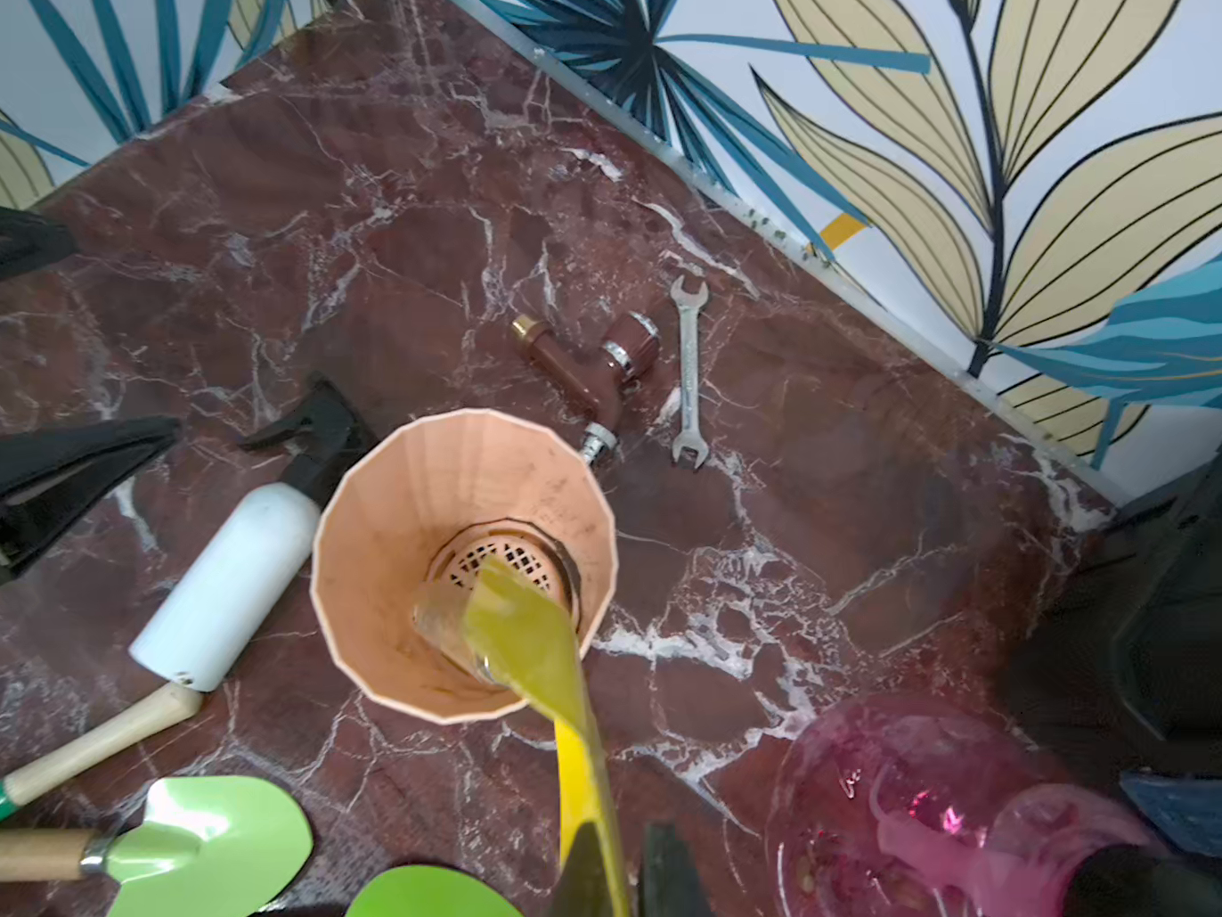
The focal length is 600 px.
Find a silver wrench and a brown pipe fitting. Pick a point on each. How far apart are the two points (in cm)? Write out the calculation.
Silver wrench: at (689, 302), depth ≈ 46.1 cm
Brown pipe fitting: at (595, 376), depth ≈ 41.9 cm
Offset in the image plane ≈ 9.3 cm
Depth offset = 46.1 − 41.9 = 4.2 cm
Distance = √(offset in the image plane² + depth offset²) = √(9.3² + 4.2²) = 10.2 cm
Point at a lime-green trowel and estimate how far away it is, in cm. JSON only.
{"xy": [220, 844], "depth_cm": 33.9}
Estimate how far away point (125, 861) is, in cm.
32.6
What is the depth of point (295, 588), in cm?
38.6
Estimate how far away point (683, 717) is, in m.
0.377
